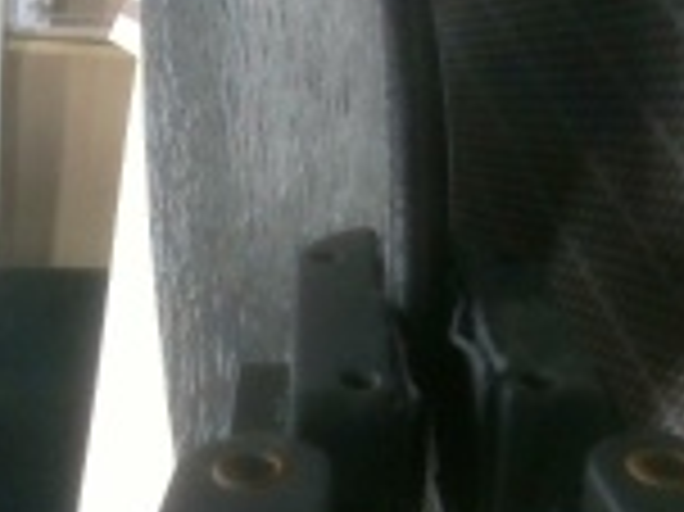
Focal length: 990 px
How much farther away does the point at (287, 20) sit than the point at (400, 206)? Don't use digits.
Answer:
seventy-four millimetres
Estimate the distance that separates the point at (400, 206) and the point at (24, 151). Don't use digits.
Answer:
one thousand eight hundred eighty-nine millimetres
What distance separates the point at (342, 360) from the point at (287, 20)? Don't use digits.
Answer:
ninety-nine millimetres
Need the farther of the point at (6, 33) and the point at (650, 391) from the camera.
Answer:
the point at (6, 33)
